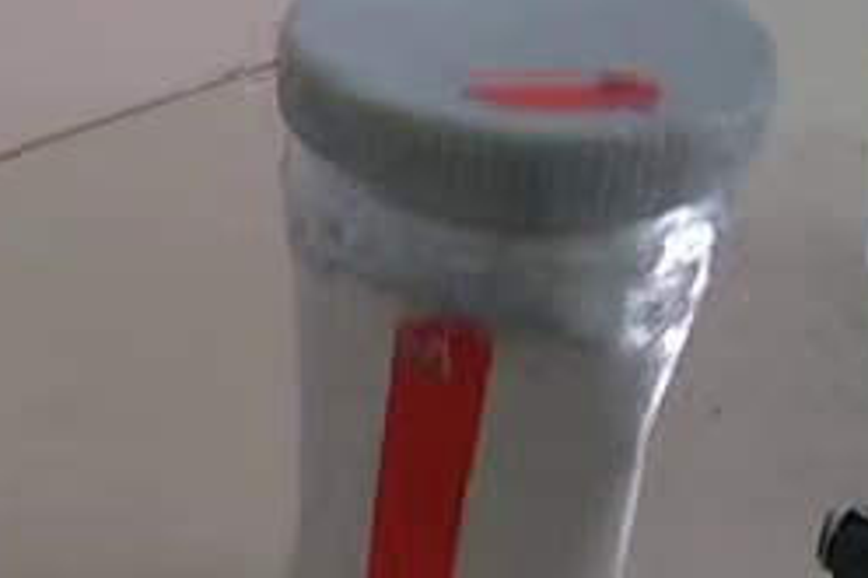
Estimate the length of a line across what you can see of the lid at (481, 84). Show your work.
Real size ≈ 4.6 cm
Opposite edges: (281, 84), (771, 84)
Size in the image = 771 - 281 = 490 px
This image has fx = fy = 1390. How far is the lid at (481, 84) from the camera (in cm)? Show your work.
Distance = focal length * real size / size in the image = 1390 * 4.6 / 490 = 13.0 cm
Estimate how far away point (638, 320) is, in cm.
14.0
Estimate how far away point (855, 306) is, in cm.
28.3
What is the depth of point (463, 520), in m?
0.152
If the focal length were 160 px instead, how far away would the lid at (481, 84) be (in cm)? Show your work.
Distance = focal length * real size / size in the image = 160 * 4.6 / 490 = 1.5 cm
